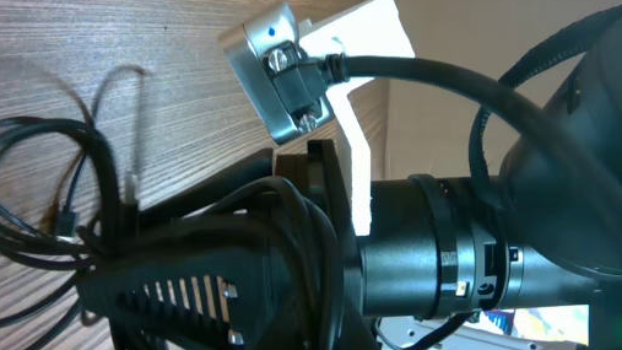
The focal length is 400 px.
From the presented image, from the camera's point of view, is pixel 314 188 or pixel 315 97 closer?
pixel 315 97

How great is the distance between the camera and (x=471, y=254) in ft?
0.486

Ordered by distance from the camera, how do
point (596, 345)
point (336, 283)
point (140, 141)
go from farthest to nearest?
point (140, 141)
point (596, 345)
point (336, 283)

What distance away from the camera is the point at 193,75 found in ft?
1.137

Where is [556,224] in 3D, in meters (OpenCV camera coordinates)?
(0.074, 0.015, 0.118)

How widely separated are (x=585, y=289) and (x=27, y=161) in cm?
29.4

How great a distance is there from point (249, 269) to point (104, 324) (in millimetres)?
239

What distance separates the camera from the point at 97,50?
265 millimetres

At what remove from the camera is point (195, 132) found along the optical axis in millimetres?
361

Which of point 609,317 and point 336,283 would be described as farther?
point 609,317

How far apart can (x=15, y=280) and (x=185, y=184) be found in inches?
5.70

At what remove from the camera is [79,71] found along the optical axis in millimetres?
256

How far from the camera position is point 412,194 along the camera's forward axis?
0.517ft

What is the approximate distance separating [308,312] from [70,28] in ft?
0.833

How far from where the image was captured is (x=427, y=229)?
14.9cm

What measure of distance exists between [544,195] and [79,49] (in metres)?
0.271

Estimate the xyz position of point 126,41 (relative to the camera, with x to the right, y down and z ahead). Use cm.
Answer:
(-13.1, -9.5, 28.3)

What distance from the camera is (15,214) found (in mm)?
237

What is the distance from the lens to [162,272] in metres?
0.141

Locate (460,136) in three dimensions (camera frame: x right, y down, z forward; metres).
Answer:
(0.334, -0.085, 0.876)

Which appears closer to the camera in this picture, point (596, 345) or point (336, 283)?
point (336, 283)

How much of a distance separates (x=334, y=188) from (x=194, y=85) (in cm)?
24.7

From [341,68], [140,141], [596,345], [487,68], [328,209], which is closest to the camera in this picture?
[341,68]
